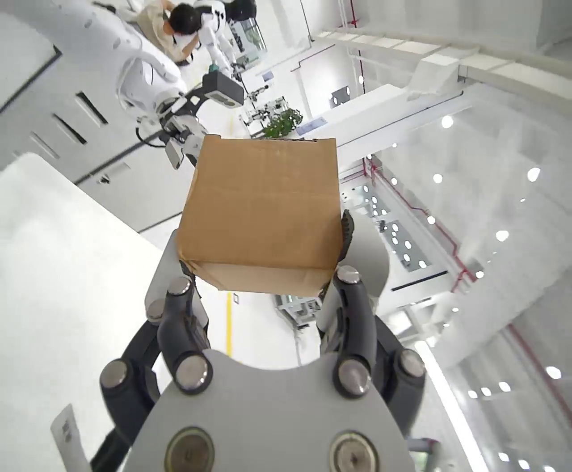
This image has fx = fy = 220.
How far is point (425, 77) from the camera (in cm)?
380.7
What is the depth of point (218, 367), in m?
0.061
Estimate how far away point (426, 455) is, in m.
2.114
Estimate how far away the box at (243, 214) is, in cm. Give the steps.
True size ≈ 7.8 cm
Edges: (183, 213), (340, 218)
Size in the image = √((340 − 183)² + (218 − 213)²) = 157 px
Depth = focal length × true size ÷ size in the image = 220 × 7.8 ÷ 157 = 10.9 cm
